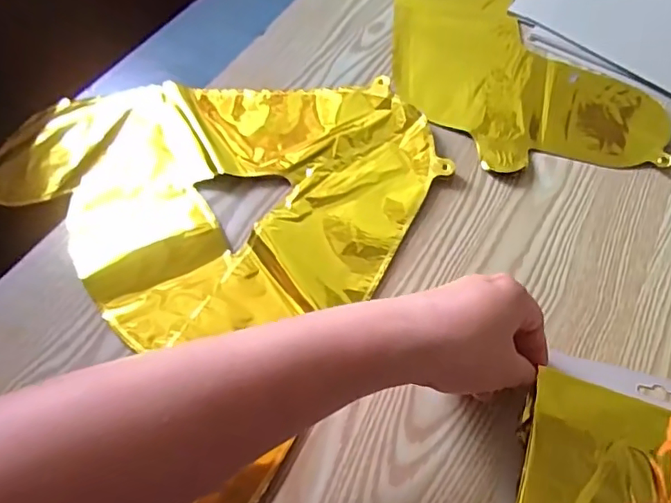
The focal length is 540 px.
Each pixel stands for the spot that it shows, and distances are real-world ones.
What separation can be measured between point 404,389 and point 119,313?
197mm

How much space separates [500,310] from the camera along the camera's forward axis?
0.273 m

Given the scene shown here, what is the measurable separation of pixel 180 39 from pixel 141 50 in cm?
4.1

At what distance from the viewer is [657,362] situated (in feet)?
1.143

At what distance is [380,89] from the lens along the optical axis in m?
0.482

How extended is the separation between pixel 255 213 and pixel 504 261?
19.4 centimetres

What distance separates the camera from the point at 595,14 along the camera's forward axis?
550 millimetres

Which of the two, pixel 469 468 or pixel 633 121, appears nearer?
pixel 469 468

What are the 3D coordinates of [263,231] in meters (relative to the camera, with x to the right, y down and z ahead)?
(-0.052, -0.015, 0.412)

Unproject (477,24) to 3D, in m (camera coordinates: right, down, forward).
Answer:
(0.146, -0.231, 0.545)

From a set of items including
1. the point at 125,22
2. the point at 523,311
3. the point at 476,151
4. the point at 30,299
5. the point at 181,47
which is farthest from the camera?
the point at 125,22

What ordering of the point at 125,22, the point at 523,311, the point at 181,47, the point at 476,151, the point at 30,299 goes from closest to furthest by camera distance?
the point at 523,311, the point at 30,299, the point at 476,151, the point at 181,47, the point at 125,22

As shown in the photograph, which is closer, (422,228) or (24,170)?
(422,228)

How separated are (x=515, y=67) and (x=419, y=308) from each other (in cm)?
35.4

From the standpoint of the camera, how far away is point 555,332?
0.362 metres

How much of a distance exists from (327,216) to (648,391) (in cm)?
26.0

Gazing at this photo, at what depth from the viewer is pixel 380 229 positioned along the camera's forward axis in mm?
414

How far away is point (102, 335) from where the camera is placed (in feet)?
1.265

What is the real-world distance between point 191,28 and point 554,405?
1.656 ft

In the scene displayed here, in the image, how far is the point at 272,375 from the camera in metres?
0.233

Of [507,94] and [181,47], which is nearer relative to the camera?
[507,94]

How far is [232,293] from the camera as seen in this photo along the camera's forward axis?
0.392m

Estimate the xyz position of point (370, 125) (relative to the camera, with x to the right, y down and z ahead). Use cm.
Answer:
(3.1, -10.8, 46.7)
